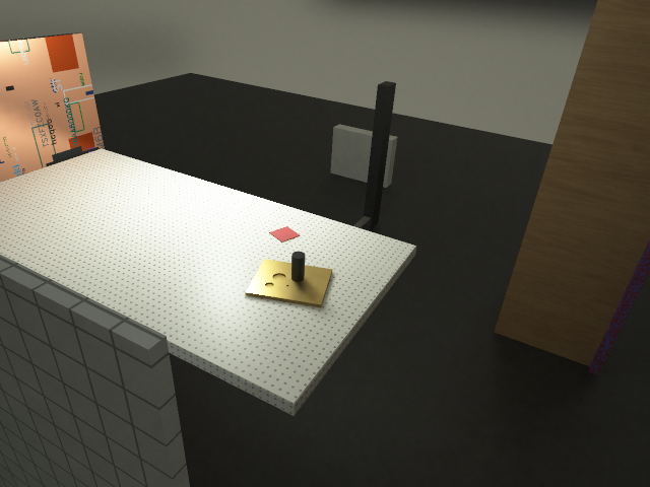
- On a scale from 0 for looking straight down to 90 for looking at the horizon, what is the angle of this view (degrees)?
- 59 degrees
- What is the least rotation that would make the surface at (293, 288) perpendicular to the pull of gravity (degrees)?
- 0 degrees
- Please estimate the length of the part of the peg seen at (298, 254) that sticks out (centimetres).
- 6.1cm
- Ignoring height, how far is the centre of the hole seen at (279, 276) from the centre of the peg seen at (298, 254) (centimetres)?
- 4.1cm
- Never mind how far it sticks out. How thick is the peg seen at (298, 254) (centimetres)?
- 2.9cm
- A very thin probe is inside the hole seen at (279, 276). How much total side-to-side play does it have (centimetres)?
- 2.9cm
